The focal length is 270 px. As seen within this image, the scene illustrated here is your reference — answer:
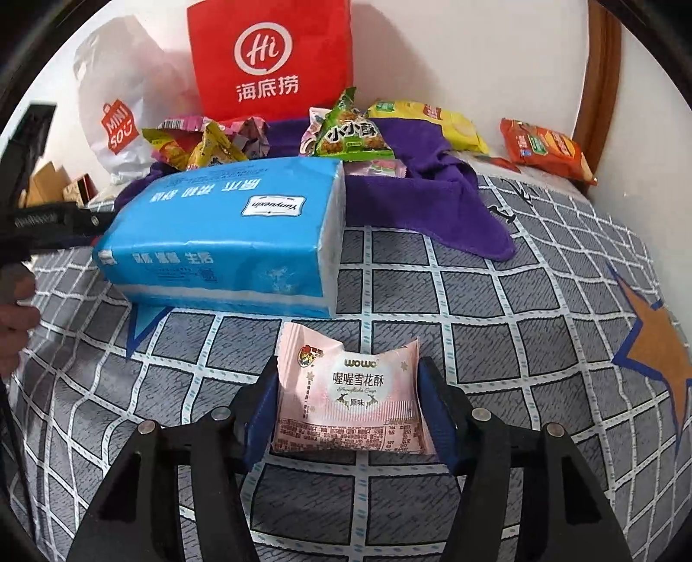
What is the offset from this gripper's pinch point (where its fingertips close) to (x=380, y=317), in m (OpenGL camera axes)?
(0.014, 0.024, -0.010)

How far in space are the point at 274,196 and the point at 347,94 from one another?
0.164m

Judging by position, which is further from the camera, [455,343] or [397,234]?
[397,234]

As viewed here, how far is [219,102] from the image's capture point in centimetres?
28.5

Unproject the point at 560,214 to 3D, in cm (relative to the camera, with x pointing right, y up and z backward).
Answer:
(22.8, 8.7, -21.5)

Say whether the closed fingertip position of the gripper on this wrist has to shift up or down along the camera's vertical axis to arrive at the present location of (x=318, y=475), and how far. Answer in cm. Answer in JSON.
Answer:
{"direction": "down", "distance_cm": 3.7}

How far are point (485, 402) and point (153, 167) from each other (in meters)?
0.381

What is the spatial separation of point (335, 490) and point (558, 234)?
0.262 meters

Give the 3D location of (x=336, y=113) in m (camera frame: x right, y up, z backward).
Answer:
(-0.013, 0.160, -0.198)

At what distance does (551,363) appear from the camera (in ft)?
0.373

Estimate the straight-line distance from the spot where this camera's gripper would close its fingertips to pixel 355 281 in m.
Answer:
0.052

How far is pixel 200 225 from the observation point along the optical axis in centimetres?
10.5

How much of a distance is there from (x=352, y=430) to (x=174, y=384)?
0.096m

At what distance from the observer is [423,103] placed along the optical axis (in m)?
0.361

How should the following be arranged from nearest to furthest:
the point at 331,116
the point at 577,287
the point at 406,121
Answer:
the point at 577,287 < the point at 331,116 < the point at 406,121

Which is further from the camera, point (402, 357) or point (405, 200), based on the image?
point (405, 200)

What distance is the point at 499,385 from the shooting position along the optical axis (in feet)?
0.367

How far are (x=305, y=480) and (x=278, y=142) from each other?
36.6 cm

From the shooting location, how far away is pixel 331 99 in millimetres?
283

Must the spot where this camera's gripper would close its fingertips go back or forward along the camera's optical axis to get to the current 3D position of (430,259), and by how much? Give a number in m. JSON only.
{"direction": "forward", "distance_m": 0.039}

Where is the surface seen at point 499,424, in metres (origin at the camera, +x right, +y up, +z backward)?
(0.044, -0.039, -0.064)

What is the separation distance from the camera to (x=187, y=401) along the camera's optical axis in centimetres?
10.7

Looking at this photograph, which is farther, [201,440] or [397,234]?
[397,234]

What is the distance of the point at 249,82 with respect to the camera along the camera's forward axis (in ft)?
0.869

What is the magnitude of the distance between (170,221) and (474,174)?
221mm

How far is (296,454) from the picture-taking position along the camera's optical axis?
9.6 centimetres

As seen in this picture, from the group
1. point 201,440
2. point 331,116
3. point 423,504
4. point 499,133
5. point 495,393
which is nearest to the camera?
point 201,440
